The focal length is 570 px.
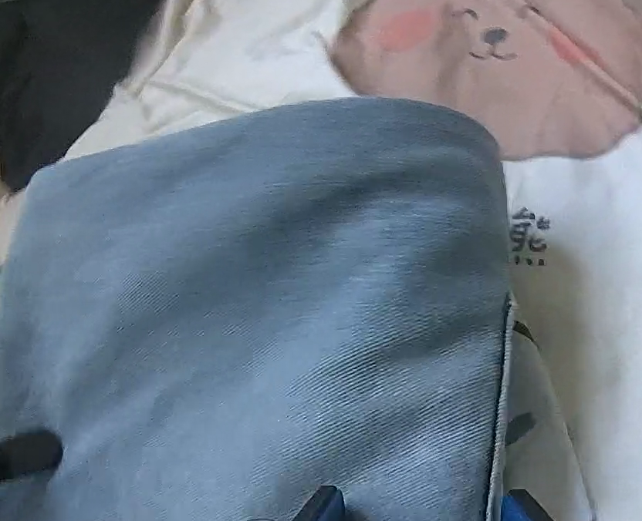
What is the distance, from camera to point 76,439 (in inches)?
8.24

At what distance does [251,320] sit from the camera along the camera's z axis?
6.84 inches

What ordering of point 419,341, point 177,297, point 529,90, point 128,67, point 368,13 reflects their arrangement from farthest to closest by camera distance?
point 128,67
point 368,13
point 529,90
point 177,297
point 419,341

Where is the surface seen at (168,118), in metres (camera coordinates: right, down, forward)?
(-0.116, -0.108, 0.406)

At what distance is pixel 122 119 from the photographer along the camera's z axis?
440 millimetres

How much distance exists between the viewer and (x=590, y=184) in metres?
0.213

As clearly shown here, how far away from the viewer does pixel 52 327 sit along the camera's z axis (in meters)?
0.225

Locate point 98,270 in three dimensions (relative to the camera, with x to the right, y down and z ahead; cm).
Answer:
(-8.8, 0.1, 21.3)

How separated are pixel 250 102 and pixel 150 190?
0.171 meters

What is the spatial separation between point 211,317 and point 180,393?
0.093 feet

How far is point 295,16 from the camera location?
38.4cm

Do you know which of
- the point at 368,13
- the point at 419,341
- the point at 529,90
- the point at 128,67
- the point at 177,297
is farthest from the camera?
the point at 128,67

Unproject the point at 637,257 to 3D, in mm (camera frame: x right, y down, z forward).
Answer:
(116, -5, 187)

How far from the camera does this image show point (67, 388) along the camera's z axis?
215 mm

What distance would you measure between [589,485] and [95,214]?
0.692 feet

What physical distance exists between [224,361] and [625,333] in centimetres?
13.6

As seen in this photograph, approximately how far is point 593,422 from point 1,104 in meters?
0.621

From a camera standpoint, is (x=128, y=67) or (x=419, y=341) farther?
(x=128, y=67)

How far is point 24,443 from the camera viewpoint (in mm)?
206

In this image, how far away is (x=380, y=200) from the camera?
6.48 inches

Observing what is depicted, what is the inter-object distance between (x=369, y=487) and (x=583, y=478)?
78 mm

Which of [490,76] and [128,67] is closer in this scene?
[490,76]
